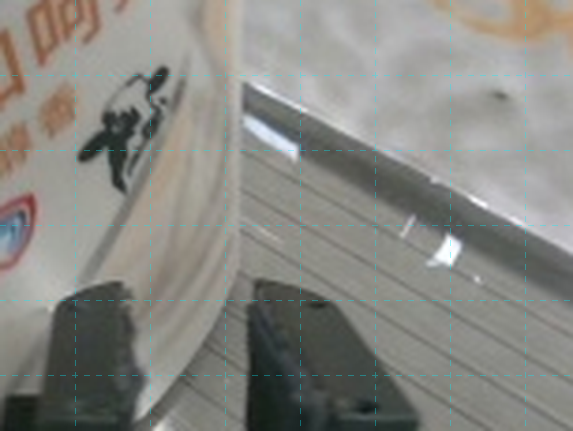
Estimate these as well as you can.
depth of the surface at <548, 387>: 19.0 cm
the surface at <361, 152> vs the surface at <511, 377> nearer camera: The surface at <511, 377>
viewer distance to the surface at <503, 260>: 20.6 cm
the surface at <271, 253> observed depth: 20.2 cm
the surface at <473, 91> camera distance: 19.1 cm
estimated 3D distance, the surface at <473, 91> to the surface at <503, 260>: 4.2 cm
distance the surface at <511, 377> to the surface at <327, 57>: 8.6 cm
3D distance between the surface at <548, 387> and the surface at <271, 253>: 6.8 cm
